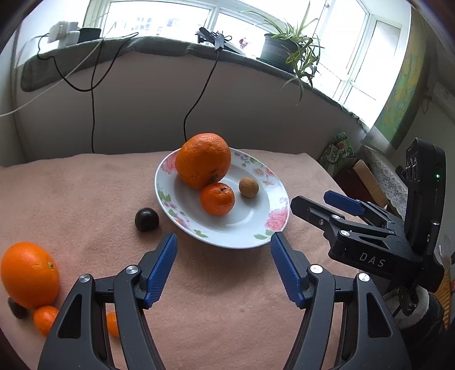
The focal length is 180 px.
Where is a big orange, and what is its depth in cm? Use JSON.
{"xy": [202, 161], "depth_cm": 19.5}
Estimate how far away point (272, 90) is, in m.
0.43
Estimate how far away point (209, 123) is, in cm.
43.1
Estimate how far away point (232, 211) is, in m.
0.23
